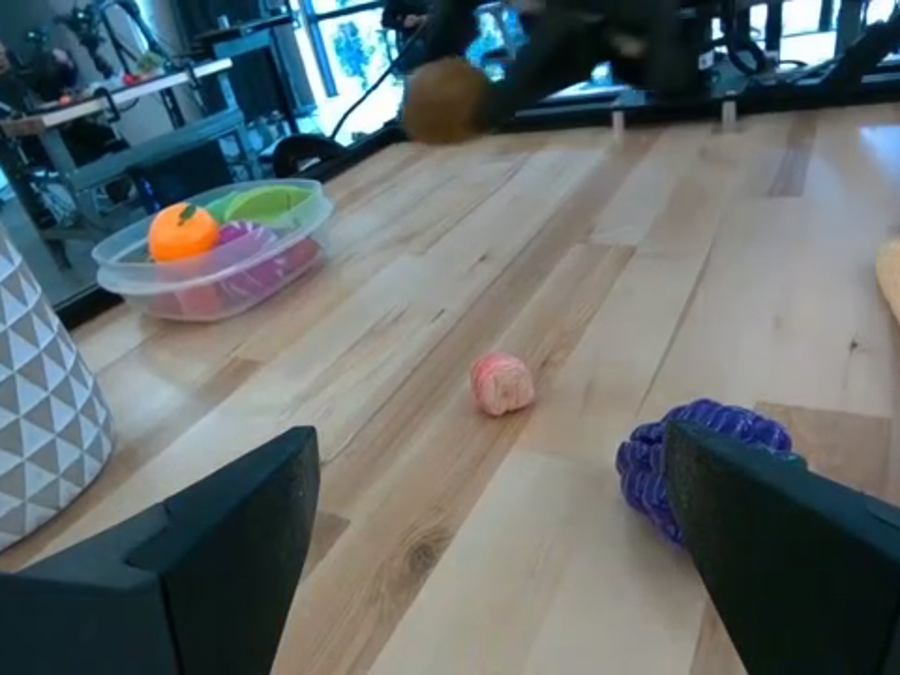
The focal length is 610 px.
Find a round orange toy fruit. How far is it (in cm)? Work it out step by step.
Location: (449, 83)
Edges: (437, 143), (455, 59)
Size in the image = √((455 − 437)² + (143 − 59)²) = 86 px
Actual size ≈ 4.6 cm
Depth = focal length × actual size ÷ size in the image = 610 × 4.6 ÷ 86 = 32.6 cm
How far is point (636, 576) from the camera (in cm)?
19.7
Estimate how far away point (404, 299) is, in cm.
40.6
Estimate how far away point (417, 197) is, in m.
0.588
